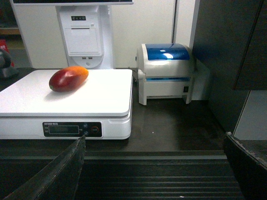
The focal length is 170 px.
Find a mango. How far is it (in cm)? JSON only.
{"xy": [67, 79], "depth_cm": 41.7}
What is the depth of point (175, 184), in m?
0.424
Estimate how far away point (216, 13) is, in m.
0.345
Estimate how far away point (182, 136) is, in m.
0.427
